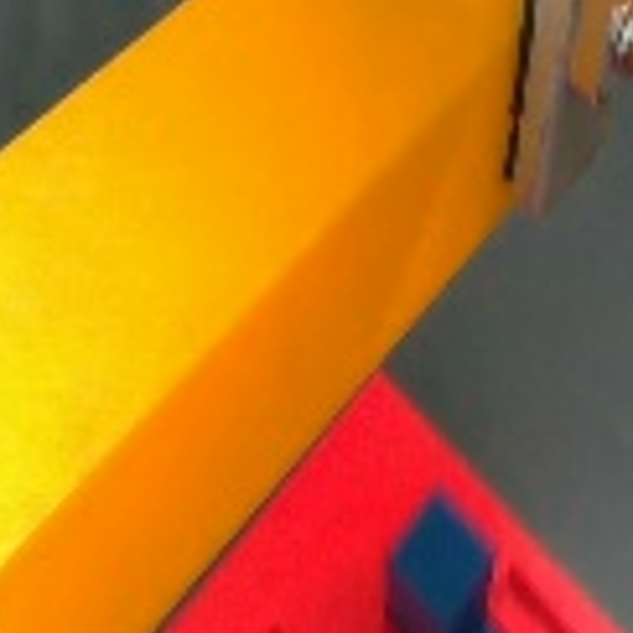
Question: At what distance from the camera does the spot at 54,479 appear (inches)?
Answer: 3.8 in

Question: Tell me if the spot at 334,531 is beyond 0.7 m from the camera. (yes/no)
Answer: No

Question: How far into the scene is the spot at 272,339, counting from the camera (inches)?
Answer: 4.5 in

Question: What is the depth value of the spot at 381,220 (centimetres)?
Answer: 12.2 cm

